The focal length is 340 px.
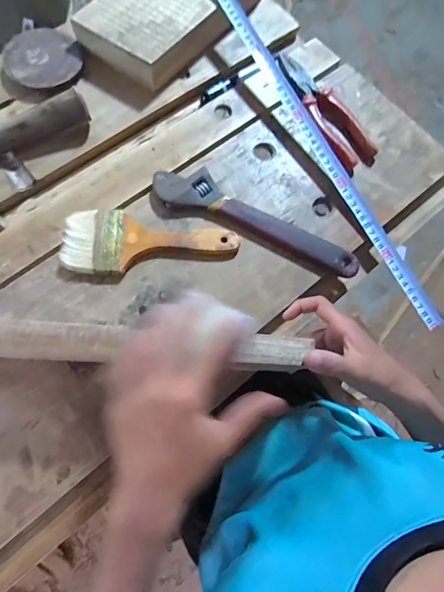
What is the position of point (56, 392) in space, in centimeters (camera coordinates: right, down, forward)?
(-15.9, 9.3, 32.9)

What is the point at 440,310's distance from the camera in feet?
4.174

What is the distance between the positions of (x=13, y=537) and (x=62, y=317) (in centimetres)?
19.7

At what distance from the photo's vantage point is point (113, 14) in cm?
41.5

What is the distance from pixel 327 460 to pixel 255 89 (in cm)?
44.1

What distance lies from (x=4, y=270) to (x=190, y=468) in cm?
28.7

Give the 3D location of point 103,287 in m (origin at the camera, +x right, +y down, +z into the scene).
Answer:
(-0.125, -0.009, 0.363)

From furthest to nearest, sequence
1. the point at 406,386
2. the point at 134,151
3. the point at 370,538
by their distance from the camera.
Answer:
the point at 134,151 → the point at 406,386 → the point at 370,538

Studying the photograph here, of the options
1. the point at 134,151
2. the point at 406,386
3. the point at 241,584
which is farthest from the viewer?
the point at 134,151

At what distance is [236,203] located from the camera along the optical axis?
38.7 cm

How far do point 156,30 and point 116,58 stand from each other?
59 mm

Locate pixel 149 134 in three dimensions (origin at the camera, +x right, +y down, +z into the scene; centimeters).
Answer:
(-9.0, -20.3, 43.0)

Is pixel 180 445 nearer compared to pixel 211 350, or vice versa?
pixel 180 445

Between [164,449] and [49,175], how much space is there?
33.9 cm

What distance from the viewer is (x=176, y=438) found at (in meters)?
0.233

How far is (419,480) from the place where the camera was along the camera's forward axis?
217 mm

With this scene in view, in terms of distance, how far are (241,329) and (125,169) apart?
260 mm

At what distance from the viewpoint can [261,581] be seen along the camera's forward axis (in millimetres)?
213

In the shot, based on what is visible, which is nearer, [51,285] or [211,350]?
[211,350]

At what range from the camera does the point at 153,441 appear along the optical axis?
23.2cm

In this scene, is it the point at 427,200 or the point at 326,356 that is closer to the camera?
the point at 326,356

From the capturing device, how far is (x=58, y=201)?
0.391 meters

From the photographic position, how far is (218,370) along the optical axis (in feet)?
0.849
